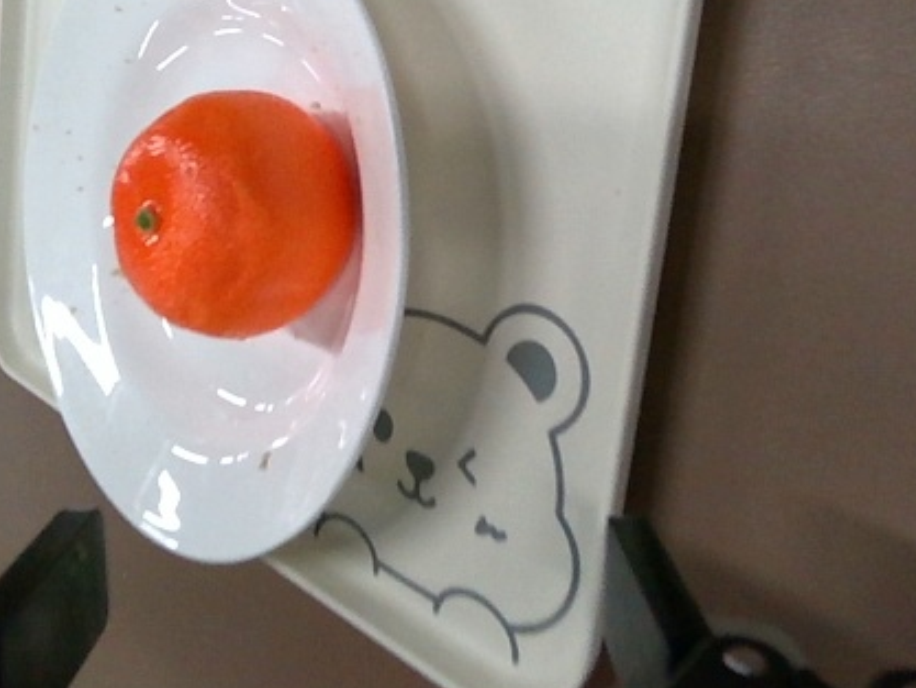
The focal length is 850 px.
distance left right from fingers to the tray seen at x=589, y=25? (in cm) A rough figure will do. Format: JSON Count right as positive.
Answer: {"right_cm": 5}
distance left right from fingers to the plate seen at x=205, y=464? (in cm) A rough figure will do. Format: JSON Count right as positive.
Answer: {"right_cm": -6}
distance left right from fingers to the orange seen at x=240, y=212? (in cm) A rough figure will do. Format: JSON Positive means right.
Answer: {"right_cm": -3}
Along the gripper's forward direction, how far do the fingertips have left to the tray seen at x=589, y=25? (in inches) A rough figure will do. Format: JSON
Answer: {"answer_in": 2}
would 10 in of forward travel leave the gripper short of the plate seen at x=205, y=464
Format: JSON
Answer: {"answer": false}
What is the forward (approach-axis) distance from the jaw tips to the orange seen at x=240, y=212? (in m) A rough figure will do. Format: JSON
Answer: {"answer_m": 0.06}
